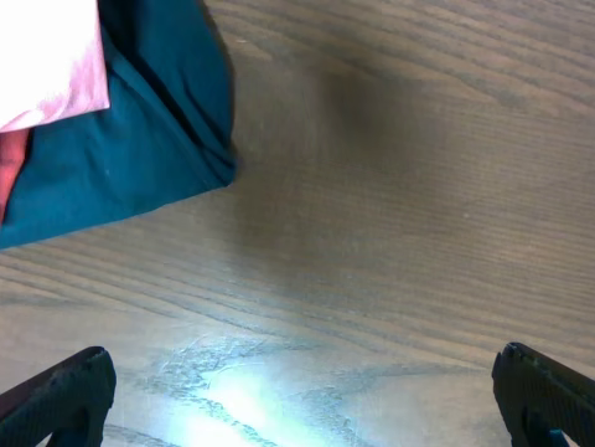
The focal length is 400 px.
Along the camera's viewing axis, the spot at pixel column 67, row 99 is 0.181 m out.
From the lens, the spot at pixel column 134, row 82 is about 0.209 m away.
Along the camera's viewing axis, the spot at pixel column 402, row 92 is 0.277 m out.
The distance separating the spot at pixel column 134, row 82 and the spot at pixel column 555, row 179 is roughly 0.275 m.
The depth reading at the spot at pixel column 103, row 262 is 0.255 m.
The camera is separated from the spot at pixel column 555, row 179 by 0.275 m.
